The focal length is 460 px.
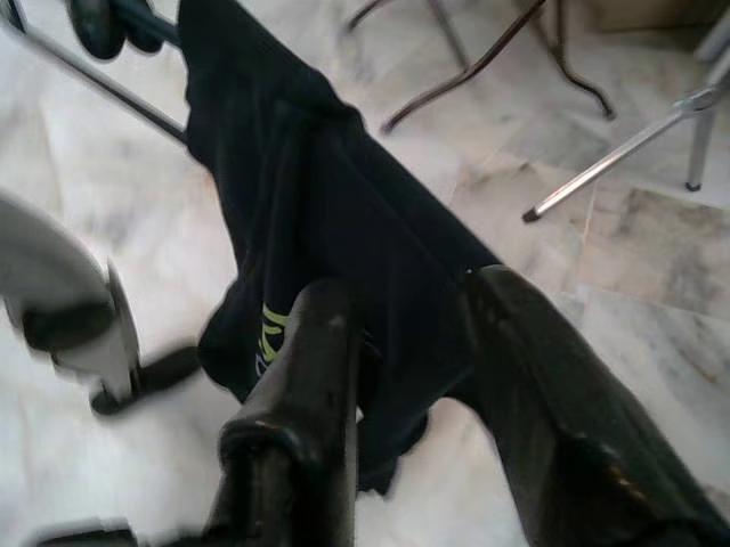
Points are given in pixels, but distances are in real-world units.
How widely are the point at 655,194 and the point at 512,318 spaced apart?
1.216 metres

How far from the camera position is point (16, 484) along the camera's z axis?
68.0 centimetres

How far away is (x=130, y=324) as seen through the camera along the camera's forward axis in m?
0.552

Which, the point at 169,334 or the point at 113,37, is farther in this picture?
the point at 169,334

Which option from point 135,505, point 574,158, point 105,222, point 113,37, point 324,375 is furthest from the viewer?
point 574,158

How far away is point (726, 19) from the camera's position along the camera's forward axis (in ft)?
4.032

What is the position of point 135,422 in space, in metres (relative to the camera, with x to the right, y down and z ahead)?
(-0.368, 0.248, 0.733)

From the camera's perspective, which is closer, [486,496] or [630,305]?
[486,496]

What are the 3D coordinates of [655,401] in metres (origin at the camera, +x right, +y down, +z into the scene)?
(0.536, 0.247, 0.838)

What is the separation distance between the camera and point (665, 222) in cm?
103.7

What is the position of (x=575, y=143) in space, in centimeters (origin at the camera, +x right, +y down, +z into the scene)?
(52.4, -31.0, 113.1)

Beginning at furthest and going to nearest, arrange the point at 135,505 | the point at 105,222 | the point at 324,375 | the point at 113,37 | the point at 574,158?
1. the point at 574,158
2. the point at 105,222
3. the point at 135,505
4. the point at 113,37
5. the point at 324,375

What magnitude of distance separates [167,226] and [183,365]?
1.010 ft

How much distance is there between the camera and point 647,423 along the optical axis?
0.204ft

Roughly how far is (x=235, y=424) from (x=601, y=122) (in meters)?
1.343

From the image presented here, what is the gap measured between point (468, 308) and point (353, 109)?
9.9 cm

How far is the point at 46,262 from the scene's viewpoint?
0.401m

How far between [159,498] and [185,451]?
0.071 meters

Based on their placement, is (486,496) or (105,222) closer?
(486,496)

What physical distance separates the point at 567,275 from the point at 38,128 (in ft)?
3.900

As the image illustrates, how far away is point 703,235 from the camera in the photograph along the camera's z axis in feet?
3.379

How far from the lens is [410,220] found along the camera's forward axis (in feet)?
0.462

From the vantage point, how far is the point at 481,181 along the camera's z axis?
40.96 inches
